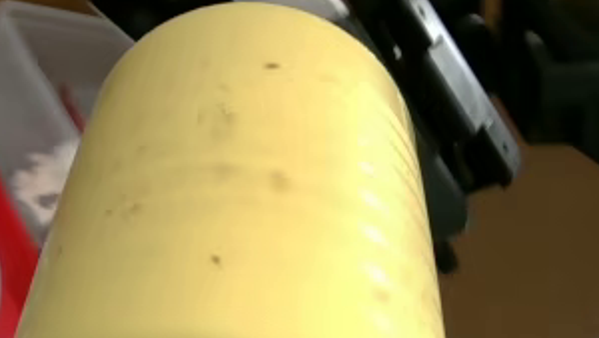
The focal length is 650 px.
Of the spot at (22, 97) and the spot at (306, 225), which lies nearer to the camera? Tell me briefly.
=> Looks like the spot at (306, 225).
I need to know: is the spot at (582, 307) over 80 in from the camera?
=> no
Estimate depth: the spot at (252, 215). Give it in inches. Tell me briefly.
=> Approximately 3.2 in.
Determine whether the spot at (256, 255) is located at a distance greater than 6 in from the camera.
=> no
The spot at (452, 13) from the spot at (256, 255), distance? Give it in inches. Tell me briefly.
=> The distance is about 7.8 in.
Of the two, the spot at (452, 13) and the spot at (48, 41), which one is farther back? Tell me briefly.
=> The more distant is the spot at (48, 41).
